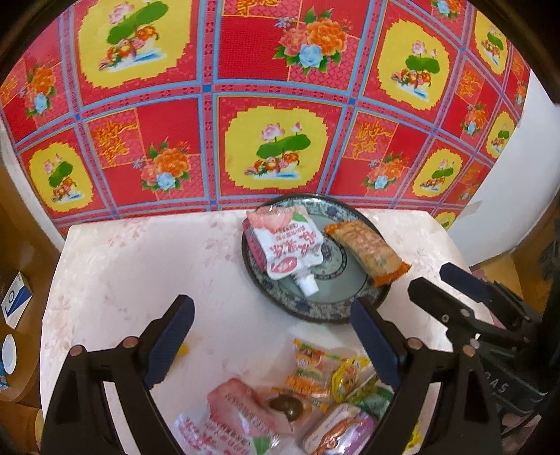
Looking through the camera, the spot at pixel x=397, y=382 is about 2.2 inches away.
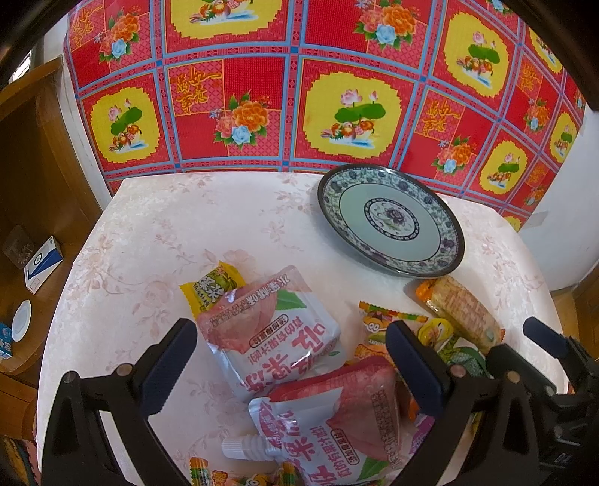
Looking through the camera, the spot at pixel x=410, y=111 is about 8.2 inches away.
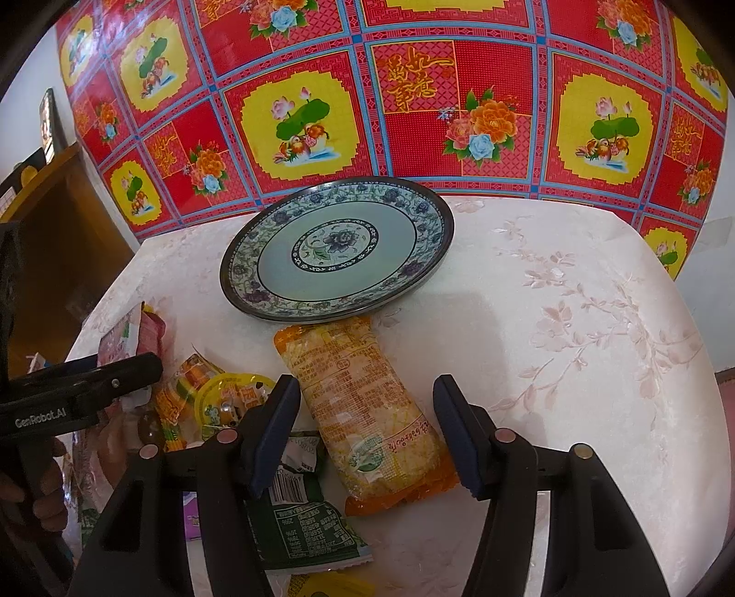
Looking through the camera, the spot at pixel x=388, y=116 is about 7.9 inches away.
